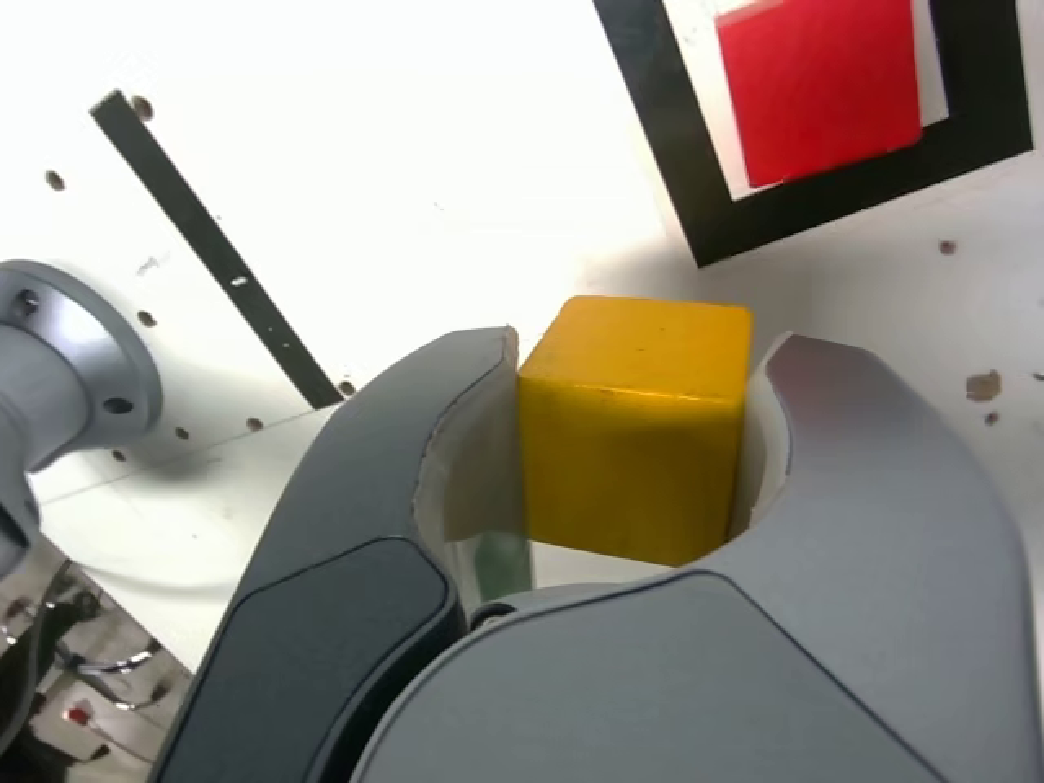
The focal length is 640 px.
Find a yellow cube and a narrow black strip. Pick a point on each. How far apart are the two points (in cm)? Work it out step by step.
Yellow cube: pixel (632, 384), depth ≈ 10.4 cm
Narrow black strip: pixel (115, 115), depth ≈ 24.6 cm
Difference across the image ≈ 20.5 cm
Depth difference = 24.6 - 10.4 = 14.2 cm
Distance = √(difference across the image² + depth difference²) = √(20.5² + 14.2²) = 24.9 cm
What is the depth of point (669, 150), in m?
0.20
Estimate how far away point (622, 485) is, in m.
0.11
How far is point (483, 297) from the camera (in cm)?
25.0
